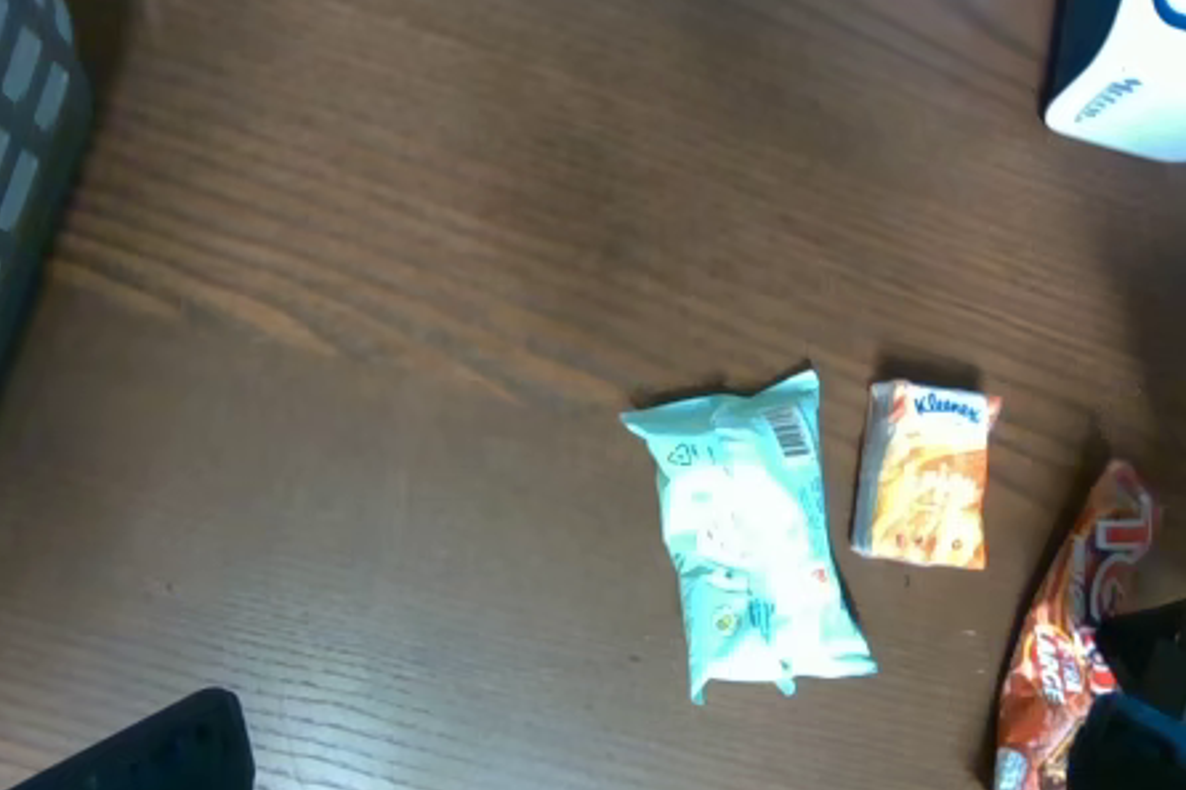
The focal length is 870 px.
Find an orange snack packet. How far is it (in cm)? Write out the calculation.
Location: (918, 525)
Endpoints: (916, 562), (939, 390)
Size in pixels = sqrt((939 - 916)**2 + (562 - 390)**2) = 174 px
Real size ~ 7.0 cm
Depth = focal length * real size / size in pixels = 870 * 7.0 / 174 = 35.0 cm
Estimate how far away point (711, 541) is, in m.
0.338
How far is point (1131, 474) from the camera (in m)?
0.392
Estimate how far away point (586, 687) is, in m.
0.354
